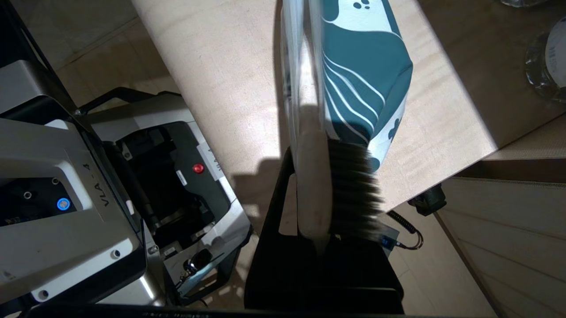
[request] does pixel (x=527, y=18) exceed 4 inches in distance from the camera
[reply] Yes.
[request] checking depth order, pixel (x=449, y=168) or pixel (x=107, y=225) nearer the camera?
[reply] Pixel (x=449, y=168).
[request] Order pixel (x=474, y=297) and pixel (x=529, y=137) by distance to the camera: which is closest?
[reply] Pixel (x=529, y=137).
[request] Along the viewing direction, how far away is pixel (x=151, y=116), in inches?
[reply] 29.1 inches.
